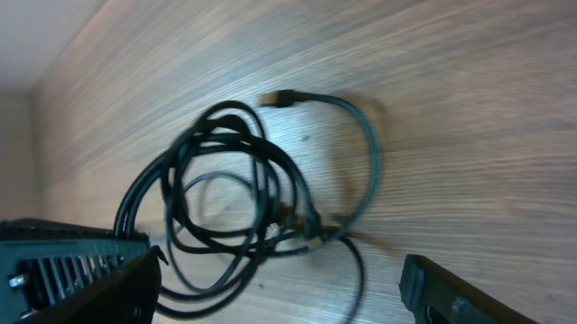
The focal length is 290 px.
Prompt: Could you estimate how far the spot at pixel [333, 120] is from the camera? No need to be exact.
Response: Around 0.25 m.

Prompt: I'd like the distance from the camera to the spot at pixel [322, 41]. No need to be exact.
Response: Around 0.25 m.

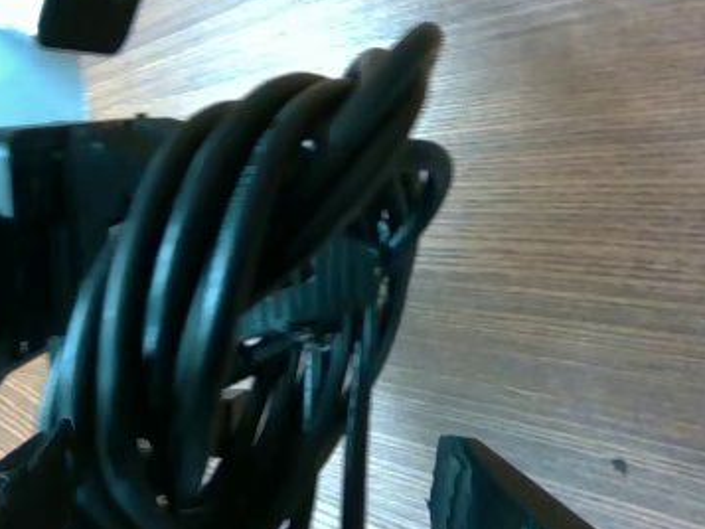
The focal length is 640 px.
Prompt: Could you estimate how far the spot at pixel [644, 389] is from the camera? No need to be exact.
Response: Around 0.25 m.

Prompt: I'd like the distance from the camera to the spot at pixel [324, 283]. No need to be exact.
Response: Around 0.15 m.

